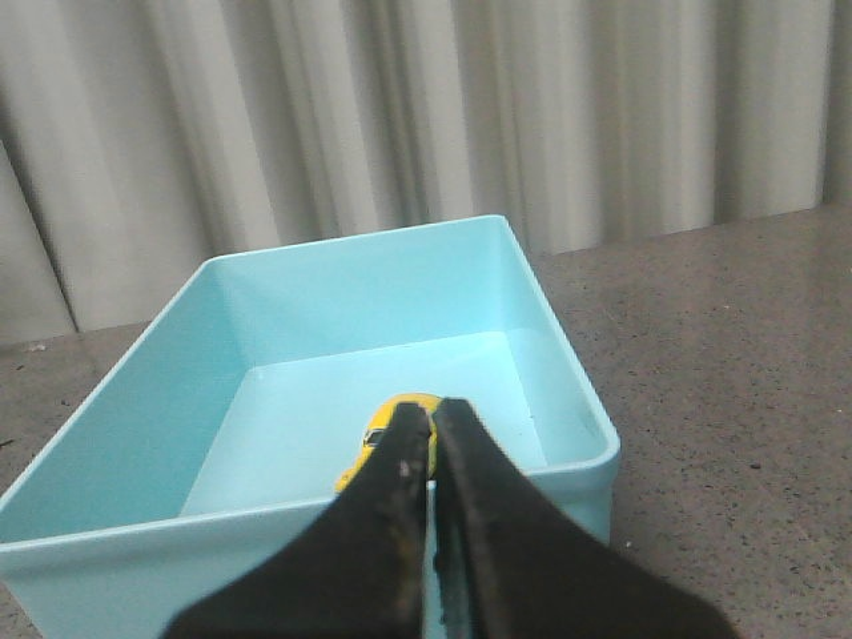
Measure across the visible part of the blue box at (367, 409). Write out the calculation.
True size ≈ 23.7 cm
Edges: (13, 485), (579, 364)
Apparent size = √((579 − 13)² + (485 − 364)²) = 579 px
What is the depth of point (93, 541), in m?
0.233
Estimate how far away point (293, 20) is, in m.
0.628
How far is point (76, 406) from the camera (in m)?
0.536
